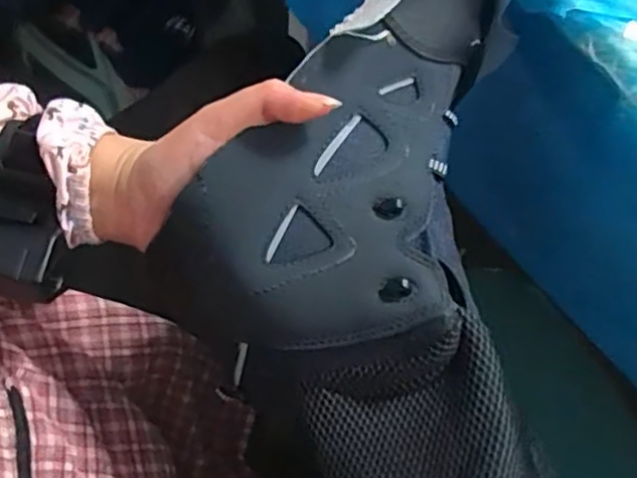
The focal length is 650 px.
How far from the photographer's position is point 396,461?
276 millimetres

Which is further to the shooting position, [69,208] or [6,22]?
[6,22]

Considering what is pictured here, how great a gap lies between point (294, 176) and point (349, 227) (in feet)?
0.112

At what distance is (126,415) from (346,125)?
23.2cm

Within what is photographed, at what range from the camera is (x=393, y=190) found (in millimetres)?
308

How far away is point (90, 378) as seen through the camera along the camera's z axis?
39.7 centimetres

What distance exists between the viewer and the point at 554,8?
1.123 feet

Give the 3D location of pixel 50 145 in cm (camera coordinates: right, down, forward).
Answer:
(-12.7, -4.4, 30.0)

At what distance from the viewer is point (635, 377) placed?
487mm

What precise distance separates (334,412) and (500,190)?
0.863ft

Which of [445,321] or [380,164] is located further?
[380,164]

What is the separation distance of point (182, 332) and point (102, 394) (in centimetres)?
7.6

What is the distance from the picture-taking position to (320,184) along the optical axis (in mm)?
300

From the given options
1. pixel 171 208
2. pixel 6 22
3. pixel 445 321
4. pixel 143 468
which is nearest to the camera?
pixel 445 321

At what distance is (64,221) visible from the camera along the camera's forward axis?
318mm

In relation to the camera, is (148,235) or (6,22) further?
(6,22)

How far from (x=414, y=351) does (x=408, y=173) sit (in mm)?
88

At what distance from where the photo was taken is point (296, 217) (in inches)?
11.65

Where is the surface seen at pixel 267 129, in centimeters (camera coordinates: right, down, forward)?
(-2.4, -4.9, 29.5)

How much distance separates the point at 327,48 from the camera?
307 millimetres

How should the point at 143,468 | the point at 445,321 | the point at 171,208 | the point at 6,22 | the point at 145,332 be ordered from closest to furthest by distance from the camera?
the point at 445,321 < the point at 171,208 < the point at 143,468 < the point at 145,332 < the point at 6,22

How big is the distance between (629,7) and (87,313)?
1.165 ft

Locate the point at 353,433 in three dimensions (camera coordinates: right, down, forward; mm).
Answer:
(15, 85, 284)
